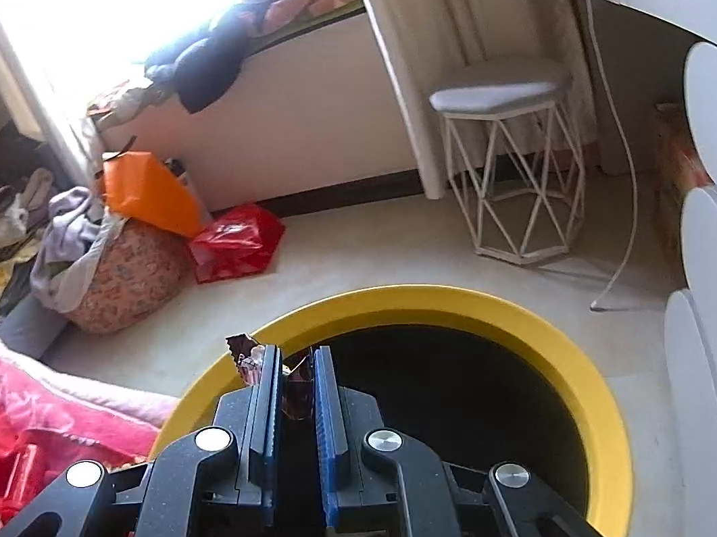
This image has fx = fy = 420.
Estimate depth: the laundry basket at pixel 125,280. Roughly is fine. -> 142cm
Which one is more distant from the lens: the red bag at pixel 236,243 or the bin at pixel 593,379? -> The red bag
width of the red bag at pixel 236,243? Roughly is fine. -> 36cm
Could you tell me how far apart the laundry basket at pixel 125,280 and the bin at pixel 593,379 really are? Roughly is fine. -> 147cm
